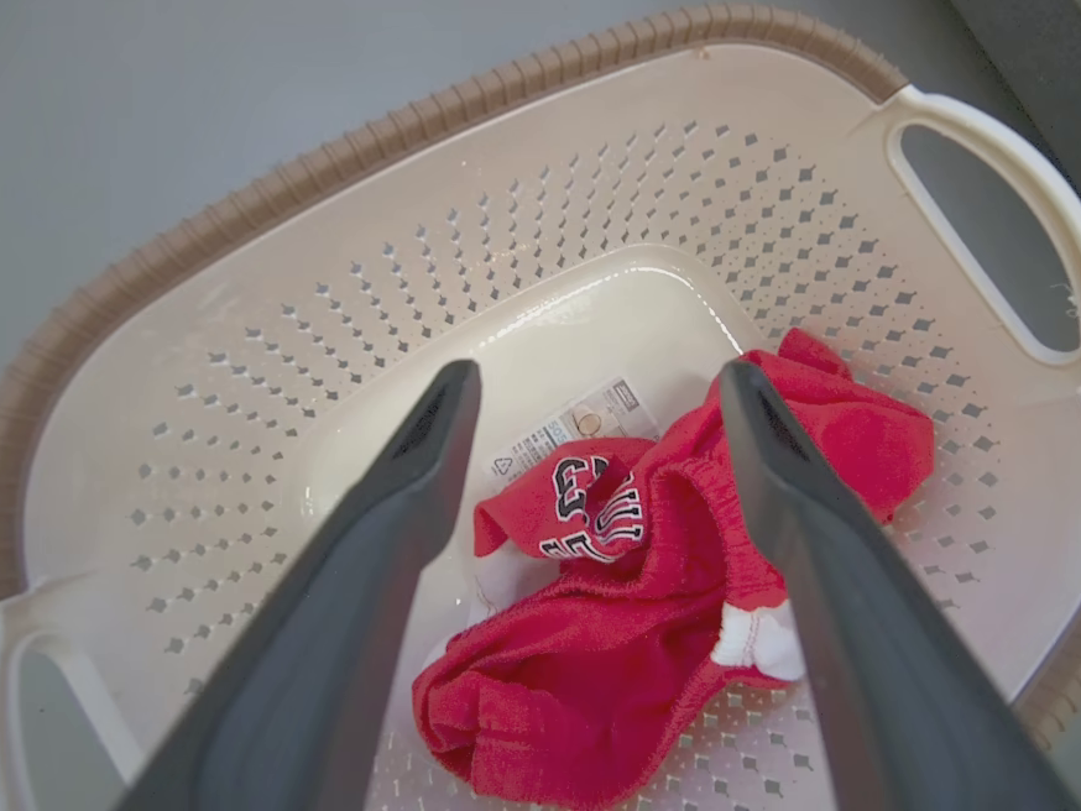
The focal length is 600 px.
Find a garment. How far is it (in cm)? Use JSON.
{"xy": [560, 695], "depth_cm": 21.1}
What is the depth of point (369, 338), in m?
0.23
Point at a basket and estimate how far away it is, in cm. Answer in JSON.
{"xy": [648, 200], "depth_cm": 26.2}
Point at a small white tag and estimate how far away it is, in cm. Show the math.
Pixel: (610, 413)
Endpoints: (497, 452), (644, 406)
Size in the image = √((644 − 497)² + (452 − 406)²) = 154 px
Real size ≈ 7.7 cm
Distance = focal length × real size / size in the image = 600 × 7.7 / 154 = 30.0 cm
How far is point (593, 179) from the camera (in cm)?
22.3
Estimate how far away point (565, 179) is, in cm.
21.0
